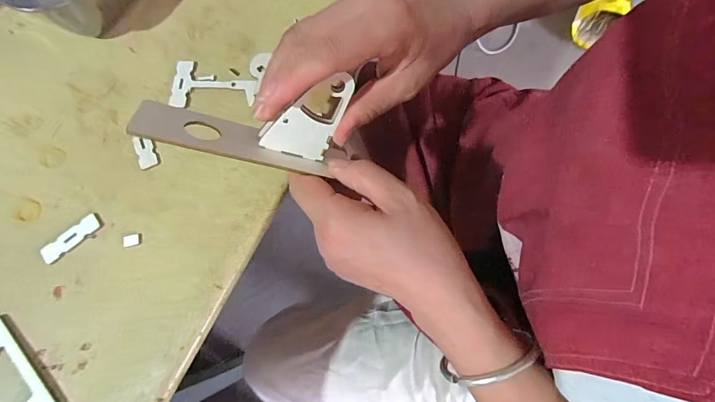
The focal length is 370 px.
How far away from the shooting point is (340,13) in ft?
0.737

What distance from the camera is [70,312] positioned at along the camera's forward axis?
292 mm

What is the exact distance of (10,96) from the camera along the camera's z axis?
1.161ft

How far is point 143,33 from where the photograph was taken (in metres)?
0.370

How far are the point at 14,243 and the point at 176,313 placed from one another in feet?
0.516

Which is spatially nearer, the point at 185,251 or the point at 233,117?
the point at 185,251

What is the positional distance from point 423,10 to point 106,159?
294 mm

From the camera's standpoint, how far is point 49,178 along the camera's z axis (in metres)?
0.326

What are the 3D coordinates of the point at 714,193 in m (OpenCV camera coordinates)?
(0.156, -0.003, 0.163)

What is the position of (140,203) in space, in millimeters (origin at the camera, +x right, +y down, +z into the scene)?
(-184, 2, 315)

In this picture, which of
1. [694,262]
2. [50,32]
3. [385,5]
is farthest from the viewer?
[50,32]

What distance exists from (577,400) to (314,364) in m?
0.326

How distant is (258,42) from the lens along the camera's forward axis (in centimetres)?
35.8

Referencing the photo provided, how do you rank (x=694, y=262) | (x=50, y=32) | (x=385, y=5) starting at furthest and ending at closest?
1. (x=50, y=32)
2. (x=385, y=5)
3. (x=694, y=262)

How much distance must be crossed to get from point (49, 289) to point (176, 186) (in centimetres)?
12.7

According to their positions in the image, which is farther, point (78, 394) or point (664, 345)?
point (78, 394)

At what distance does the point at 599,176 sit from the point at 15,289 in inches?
16.92

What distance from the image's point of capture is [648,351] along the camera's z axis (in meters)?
0.169

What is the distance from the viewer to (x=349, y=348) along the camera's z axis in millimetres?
470

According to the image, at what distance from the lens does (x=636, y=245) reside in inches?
7.25

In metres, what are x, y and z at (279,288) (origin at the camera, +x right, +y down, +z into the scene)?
(-0.212, 0.239, 1.018)

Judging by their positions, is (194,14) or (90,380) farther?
(194,14)

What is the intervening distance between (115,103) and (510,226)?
0.365 meters
